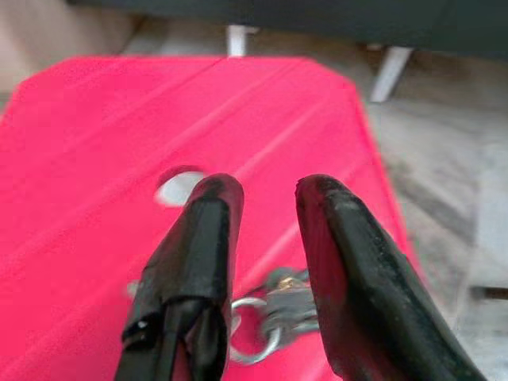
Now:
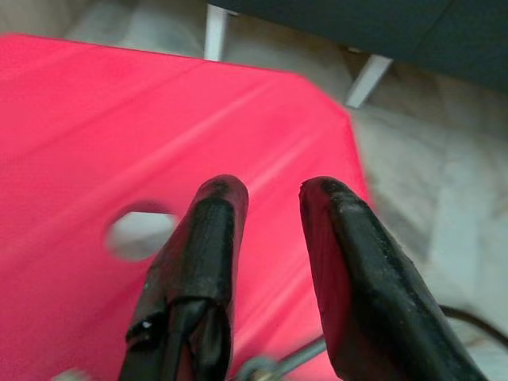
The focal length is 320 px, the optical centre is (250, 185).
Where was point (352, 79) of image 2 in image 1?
[373, 75]
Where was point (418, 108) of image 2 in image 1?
[447, 94]
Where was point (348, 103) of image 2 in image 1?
[371, 99]
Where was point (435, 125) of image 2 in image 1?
[468, 109]
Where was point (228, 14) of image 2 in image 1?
[248, 33]
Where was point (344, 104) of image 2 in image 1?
[368, 100]
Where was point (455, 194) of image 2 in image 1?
[498, 175]
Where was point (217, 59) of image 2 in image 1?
hidden
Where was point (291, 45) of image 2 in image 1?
[310, 53]
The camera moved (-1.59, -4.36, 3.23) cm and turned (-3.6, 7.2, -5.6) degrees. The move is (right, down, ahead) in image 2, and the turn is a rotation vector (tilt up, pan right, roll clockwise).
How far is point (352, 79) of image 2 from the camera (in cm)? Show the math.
Match in image 1: (373, 75)
Lens distortion: small
With the camera's turn undone = (373, 75) rotated by (3.6, -7.2, 5.6) degrees = (342, 68)
Shift in y = 68 − 79 = -11 px
Pixels from centre = 68 − 185 = -117 px
Depth = (focal length × move down − pixels from centre × move ahead) ÷ shift = (320 × (-4.36) − (-117) × 3.23) ÷ (-11) = (-1395.2 − (-377.91)) ÷ (-11) = -1017.29 ÷ (-11) = 92.5 cm
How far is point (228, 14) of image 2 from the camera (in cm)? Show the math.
Match in image 1: (248, 33)
Lens distortion: small
With the camera's turn undone = (248, 33) rotated by (3.6, -7.2, 5.6) degrees = (223, 5)
Shift in y = 5 − 14 = -9 px, too small to triangulate
Estimated depth ≈ 76.2 cm
